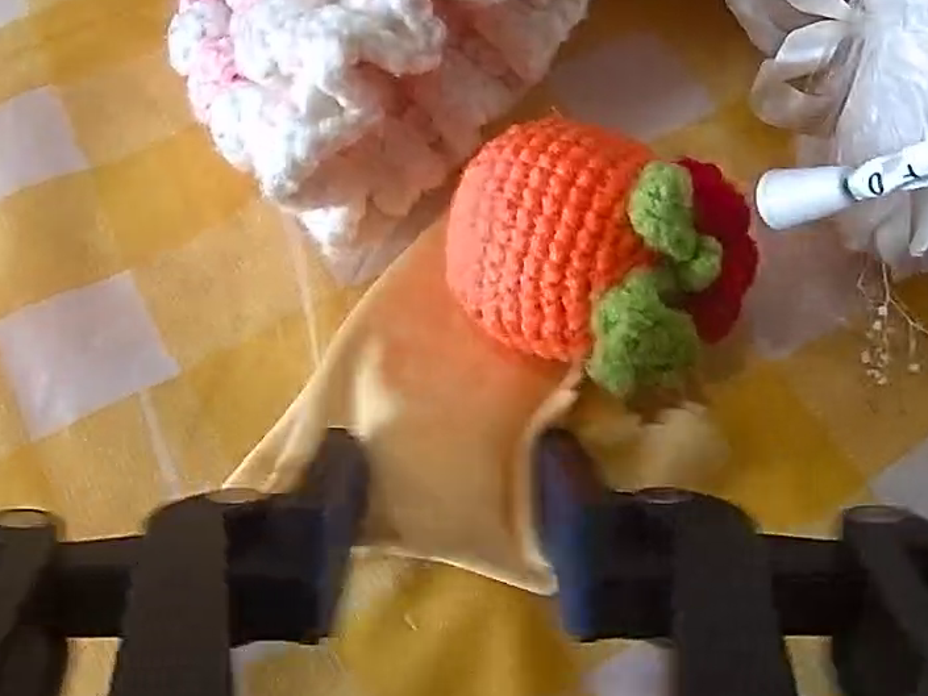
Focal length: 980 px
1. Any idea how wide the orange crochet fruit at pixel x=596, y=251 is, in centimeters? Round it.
about 5 centimeters
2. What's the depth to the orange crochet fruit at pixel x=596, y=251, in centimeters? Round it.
about 15 centimeters
